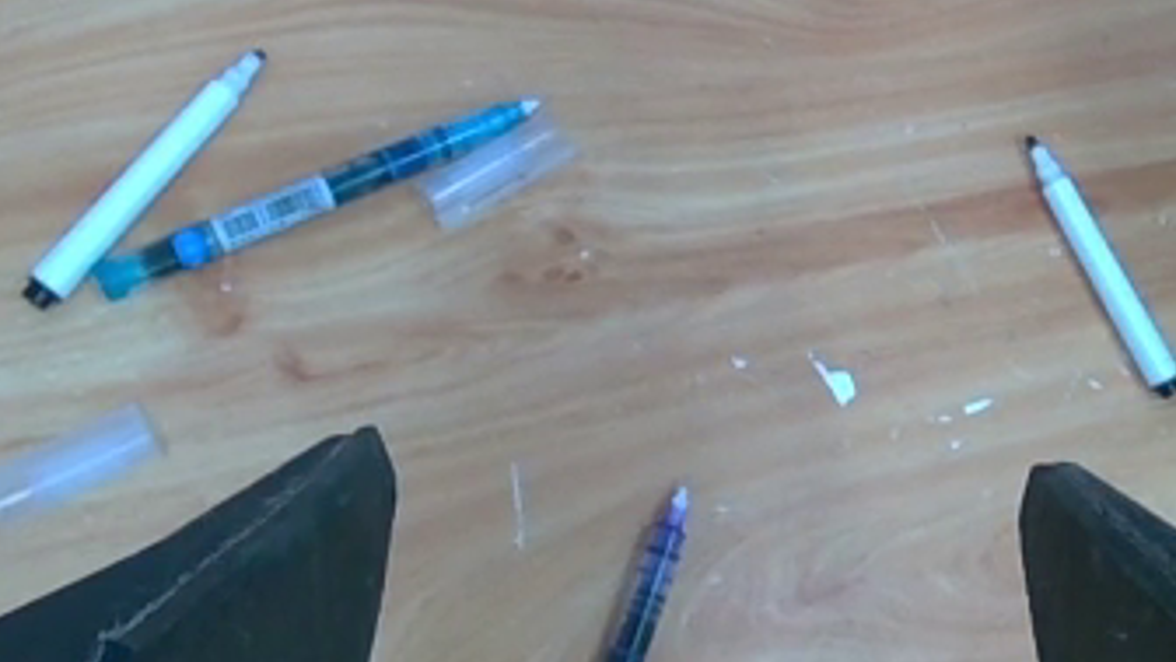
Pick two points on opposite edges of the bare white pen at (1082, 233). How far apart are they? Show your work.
Real span ≈ 8.6 cm
Endpoints: (1029, 137), (1172, 393)
Apparent span = sqrt((1172 - 1029)^2 + (393 - 137)^2) = 293 px
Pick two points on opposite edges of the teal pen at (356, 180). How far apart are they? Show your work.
Real span ≈ 11.9 cm
Endpoints: (99, 285), (536, 107)
Apparent span = sqrt((536 - 99)^2 + (285 - 107)^2) = 472 px
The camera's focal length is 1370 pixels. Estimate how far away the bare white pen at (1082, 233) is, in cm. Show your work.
Distance = focal length * real span / apparent span = 1370 * 8.6 / 293 = 40.2 cm
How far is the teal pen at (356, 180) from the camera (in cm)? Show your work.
Distance = focal length * real span / apparent span = 1370 * 11.9 / 472 = 34.5 cm
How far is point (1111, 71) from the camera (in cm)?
42.6
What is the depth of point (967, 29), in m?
0.416
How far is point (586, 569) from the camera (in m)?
0.350
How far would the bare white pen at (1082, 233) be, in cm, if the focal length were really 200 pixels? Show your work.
Distance = focal length * real span / apparent span = 200 * 8.6 / 293 = 5.9 cm
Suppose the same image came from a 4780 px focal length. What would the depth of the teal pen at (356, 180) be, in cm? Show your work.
Distance = focal length * real span / apparent span = 4780 * 11.9 / 472 = 120.5 cm
